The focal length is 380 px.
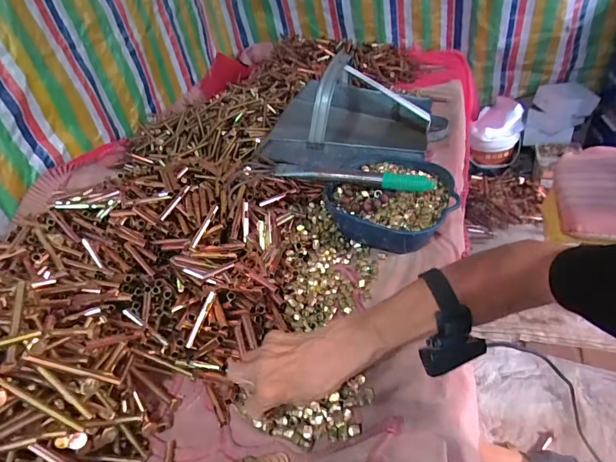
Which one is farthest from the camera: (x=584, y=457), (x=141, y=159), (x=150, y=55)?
(x=150, y=55)

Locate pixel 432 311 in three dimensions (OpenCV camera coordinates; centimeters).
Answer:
(13.0, 8.4, 39.4)

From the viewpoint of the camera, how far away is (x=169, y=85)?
1.37 metres

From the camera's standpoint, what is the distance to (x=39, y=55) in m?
0.93

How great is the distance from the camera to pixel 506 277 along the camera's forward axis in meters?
0.39

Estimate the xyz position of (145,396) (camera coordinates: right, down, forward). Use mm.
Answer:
(-227, 232, 546)

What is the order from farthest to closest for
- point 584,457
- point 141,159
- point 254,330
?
point 141,159 > point 584,457 > point 254,330

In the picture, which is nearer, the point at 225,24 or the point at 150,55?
the point at 150,55

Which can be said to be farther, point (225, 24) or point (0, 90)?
point (225, 24)

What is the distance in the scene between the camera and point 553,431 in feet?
2.71

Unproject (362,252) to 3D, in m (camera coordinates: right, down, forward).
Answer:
(0.097, 0.039, 0.677)

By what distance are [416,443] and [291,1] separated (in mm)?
1562

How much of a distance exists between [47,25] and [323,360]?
1.06 m

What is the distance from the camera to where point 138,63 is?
121.9 cm

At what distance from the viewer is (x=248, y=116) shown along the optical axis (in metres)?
1.09

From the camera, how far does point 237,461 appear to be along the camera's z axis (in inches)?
17.70

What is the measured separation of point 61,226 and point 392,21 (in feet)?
4.82

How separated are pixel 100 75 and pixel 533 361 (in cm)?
141.4

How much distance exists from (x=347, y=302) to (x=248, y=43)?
55.68 inches

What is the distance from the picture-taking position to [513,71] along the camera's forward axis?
160.1 cm

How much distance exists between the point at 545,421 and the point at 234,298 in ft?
2.54

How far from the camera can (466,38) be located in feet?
5.84

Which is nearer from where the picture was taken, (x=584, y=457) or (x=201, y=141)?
(x=584, y=457)
